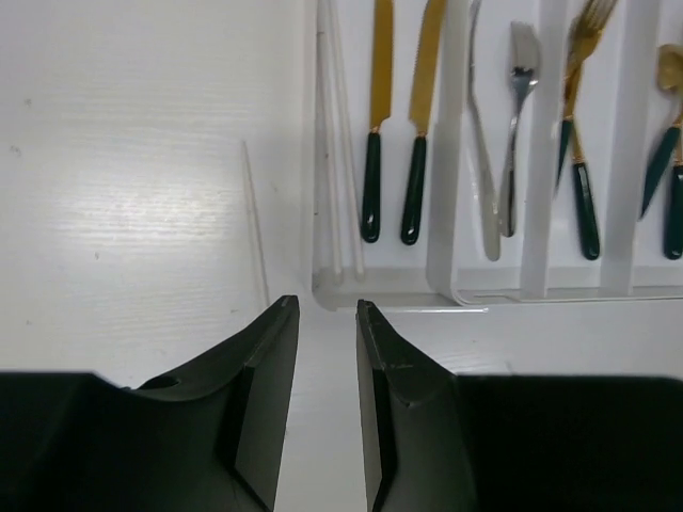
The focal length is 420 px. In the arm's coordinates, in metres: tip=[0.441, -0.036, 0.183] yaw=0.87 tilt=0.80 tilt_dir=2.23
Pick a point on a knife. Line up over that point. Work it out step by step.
Knife: pixel (432, 20)
Going straight down, the gripper lands at: (286, 258)
Error right in the picture ≈ 0.106 m
Error up in the picture ≈ 0.176 m
Picture right, in the arm's axes = (cos(yaw), sin(yaw)) = (cos(0.87), sin(0.87)) = (0.645, 0.764)
Picture up, in the arm's axes = (-sin(yaw), cos(yaw)) = (-0.764, 0.645)
Move = error right × picture right + error up × picture up = 0.106 × (0.645, 0.764) + 0.176 × (-0.764, 0.645) = (-0.066, 0.195) m
New position = tip + move = (0.441, -0.036) + (-0.066, 0.195) = (0.375, 0.159) m
Length of the move = √((-0.066)² + 0.195²) = 0.206 m
Lined up before the move (within 0.02 m)? 0.206 ≥ 0.02, so no
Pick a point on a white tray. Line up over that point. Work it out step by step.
White tray: pixel (624, 112)
Going straight down, the gripper lands at: (286, 258)
Error right in the picture ≈ 0.275 m
Error up in the picture ≈ 0.119 m
Picture right, in the arm's axes = (cos(yaw), sin(yaw)) = (cos(0.87), sin(0.87)) = (0.645, 0.764)
Picture up, in the arm's axes = (-sin(yaw), cos(yaw)) = (-0.764, 0.645)
Move = error right × picture right + error up × picture up = 0.275 × (0.645, 0.764) + 0.119 × (-0.764, 0.645) = (0.086, 0.287) m
New position = tip + move = (0.441, -0.036) + (0.086, 0.287) = (0.527, 0.251) m
Length of the move = √(0.086² + 0.287²) = 0.300 m
Lined up before the move (within 0.02 m)? 0.300 ≥ 0.02, so no
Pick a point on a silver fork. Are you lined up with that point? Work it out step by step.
Silver fork: pixel (525, 72)
Going straight down, the gripper lands at: (286, 258)
Error right in the picture ≈ 0.181 m
Error up in the picture ≈ 0.144 m
Picture right, in the arm's axes = (cos(yaw), sin(yaw)) = (cos(0.87), sin(0.87)) = (0.645, 0.764)
Picture up, in the arm's axes = (-sin(yaw), cos(yaw)) = (-0.764, 0.645)
Move = error right × picture right + error up × picture up = 0.181 × (0.645, 0.764) + 0.144 × (-0.764, 0.645) = (0.007, 0.231) m
New position = tip + move = (0.441, -0.036) + (0.007, 0.231) = (0.448, 0.195) m
Length of the move = √(0.007² + 0.231²) = 0.231 m
Lined up (within 0.02 m)? 0.231 ≥ 0.02, so no
